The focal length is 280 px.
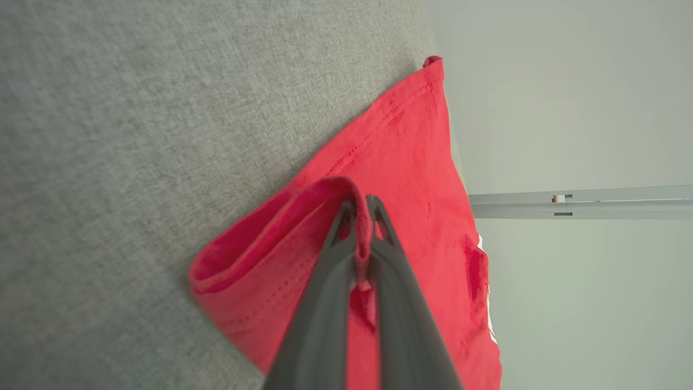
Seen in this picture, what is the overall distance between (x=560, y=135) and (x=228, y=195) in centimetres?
65.9

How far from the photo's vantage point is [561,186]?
1.931ft

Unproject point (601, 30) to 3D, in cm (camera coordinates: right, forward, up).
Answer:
(42.7, 43.2, 27.6)

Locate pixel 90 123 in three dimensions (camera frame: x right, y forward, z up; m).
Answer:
(-0.068, 0.072, 0.019)

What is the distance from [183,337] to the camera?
3.47 inches

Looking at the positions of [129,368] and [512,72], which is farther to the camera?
[512,72]

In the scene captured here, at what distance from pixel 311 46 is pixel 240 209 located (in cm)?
8.6

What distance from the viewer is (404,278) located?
71 mm

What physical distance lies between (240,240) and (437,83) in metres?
0.191

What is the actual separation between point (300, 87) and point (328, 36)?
0.040m

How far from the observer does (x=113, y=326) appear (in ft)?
0.246

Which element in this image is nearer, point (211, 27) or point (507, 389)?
point (211, 27)

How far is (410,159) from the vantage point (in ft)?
0.630

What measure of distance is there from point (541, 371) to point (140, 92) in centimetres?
117.9

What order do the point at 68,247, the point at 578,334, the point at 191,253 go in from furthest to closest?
1. the point at 578,334
2. the point at 191,253
3. the point at 68,247

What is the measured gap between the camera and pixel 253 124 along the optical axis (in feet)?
0.353

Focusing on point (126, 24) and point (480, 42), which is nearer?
point (126, 24)

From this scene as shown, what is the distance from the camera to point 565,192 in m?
0.594

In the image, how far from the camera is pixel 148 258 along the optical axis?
0.081m

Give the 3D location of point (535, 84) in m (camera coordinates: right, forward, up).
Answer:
(0.366, 0.520, 0.215)

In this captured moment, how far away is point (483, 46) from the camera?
0.530 m

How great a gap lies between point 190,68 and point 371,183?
0.102 m

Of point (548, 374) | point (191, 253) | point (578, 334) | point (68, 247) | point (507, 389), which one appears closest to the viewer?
point (68, 247)
